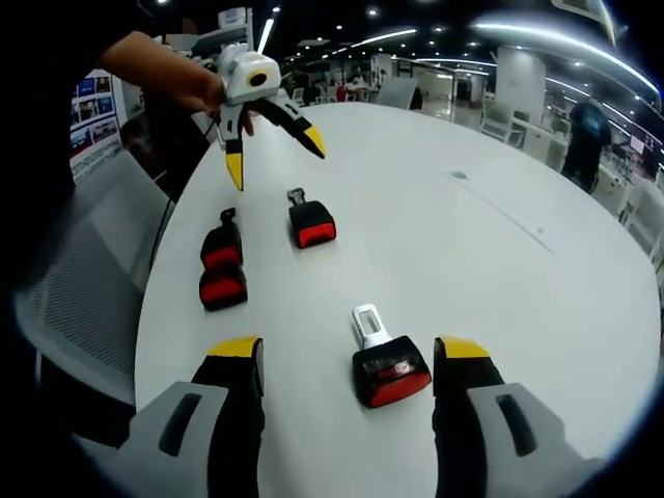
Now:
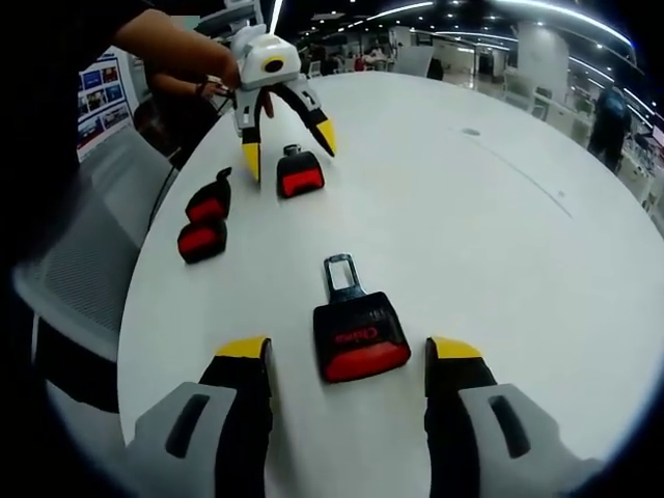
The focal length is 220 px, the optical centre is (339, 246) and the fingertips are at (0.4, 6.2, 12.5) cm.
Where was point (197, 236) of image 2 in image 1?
[219, 286]
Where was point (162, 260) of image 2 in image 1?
[173, 302]
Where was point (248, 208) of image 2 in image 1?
[263, 255]
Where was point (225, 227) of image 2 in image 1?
[243, 275]
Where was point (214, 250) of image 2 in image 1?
[237, 299]
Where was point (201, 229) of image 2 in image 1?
[222, 279]
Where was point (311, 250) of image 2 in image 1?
[335, 301]
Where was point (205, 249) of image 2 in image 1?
[229, 299]
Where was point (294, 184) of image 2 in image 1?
[308, 236]
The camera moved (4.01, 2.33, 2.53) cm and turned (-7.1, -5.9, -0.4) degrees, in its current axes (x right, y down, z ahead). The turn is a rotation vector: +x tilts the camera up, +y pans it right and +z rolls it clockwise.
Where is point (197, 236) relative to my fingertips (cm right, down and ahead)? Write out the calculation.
In image 1: (219, 286)
Lens distortion: too large to triangulate
Estimated depth ≈ 18.0 cm
Right of the camera ≈ -13.6 cm
Down from the camera ≈ -1.0 cm
Offset = (right, down, depth) - fingertips = (-13.6, -1.0, 18.0) - (0.4, 6.2, 12.5) = (-14.0, -7.2, 5.5) cm
Between the fingers? no
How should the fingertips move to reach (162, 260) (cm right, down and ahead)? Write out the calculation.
In image 1: (173, 302)
Lens distortion: too large to triangulate
Estimated depth ≈ 20.3 cm
Right of the camera ≈ -21.5 cm
Down from the camera ≈ 1.8 cm
Offset = (right, down, depth) - fingertips = (-21.5, 1.8, 20.3) - (0.4, 6.2, 12.5) = (-21.9, -4.4, 7.8) cm
Between the fingers? no
